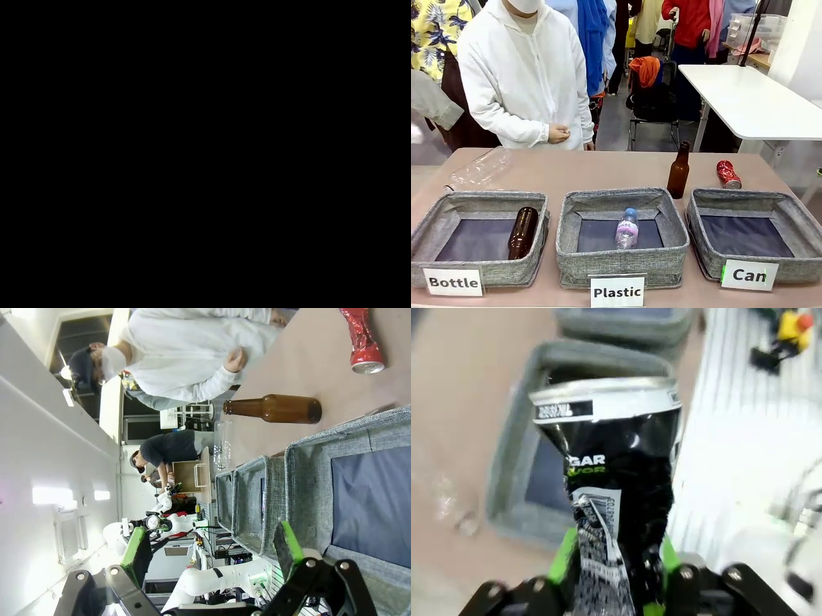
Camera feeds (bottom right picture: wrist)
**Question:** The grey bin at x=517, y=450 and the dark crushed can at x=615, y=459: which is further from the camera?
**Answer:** The grey bin

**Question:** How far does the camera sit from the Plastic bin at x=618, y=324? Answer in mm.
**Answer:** ~416 mm

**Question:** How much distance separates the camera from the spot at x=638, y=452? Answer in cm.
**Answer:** ~10 cm

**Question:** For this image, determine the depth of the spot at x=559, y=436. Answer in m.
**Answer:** ~0.10 m

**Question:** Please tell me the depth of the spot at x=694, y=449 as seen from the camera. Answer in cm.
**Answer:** ~61 cm

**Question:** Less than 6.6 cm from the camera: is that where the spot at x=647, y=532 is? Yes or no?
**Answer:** No

